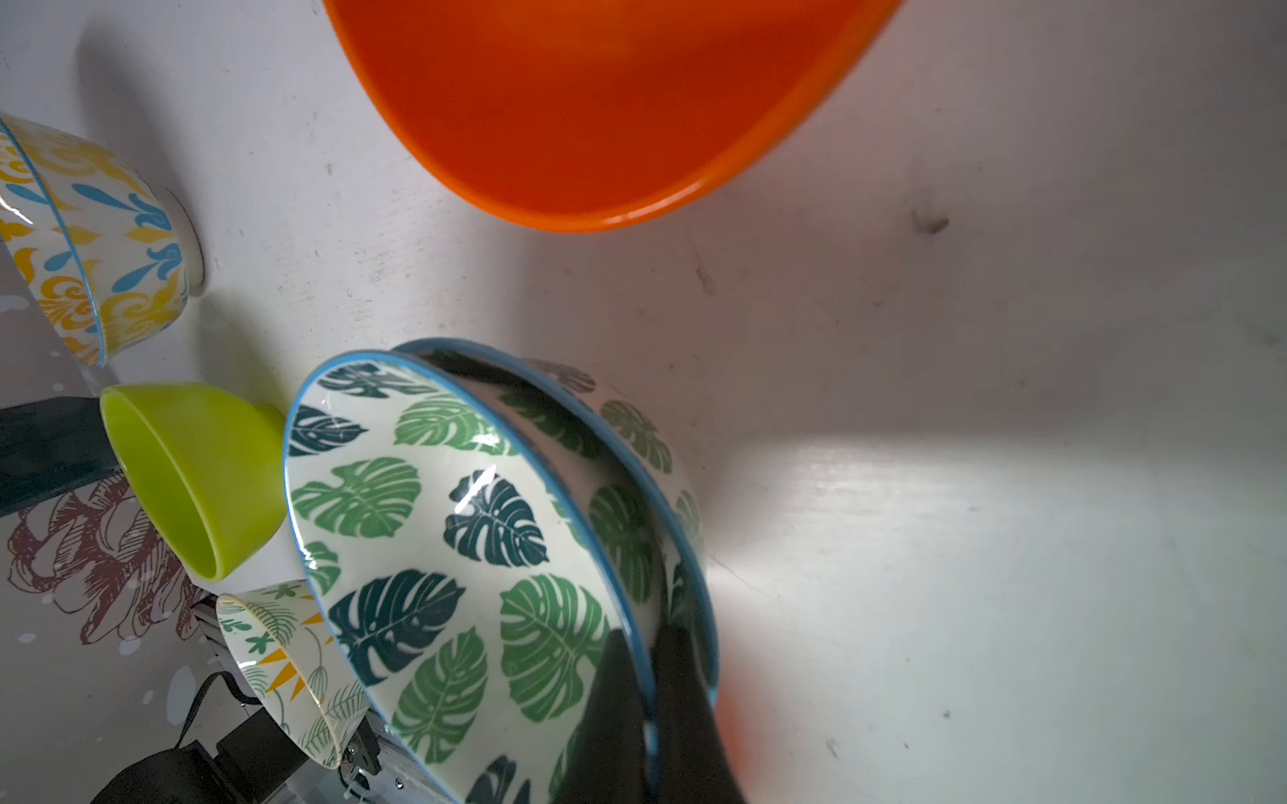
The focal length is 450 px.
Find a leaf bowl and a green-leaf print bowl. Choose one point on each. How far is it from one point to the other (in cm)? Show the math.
Leaf bowl: pixel (275, 607), depth ~ 26.3 cm
Green-leaf print bowl: pixel (462, 576), depth ~ 15.0 cm
Gap across the image ~ 16.5 cm
Depth gap = 26.3 - 15.0 = 11.3 cm
Distance = sqrt(gap across the image**2 + depth gap**2) = sqrt(16.5**2 + 11.3**2) = 20.0 cm
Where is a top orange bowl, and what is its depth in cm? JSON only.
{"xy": [583, 112], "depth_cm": 9.1}
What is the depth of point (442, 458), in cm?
14.5
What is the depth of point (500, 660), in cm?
14.1
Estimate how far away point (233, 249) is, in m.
0.242
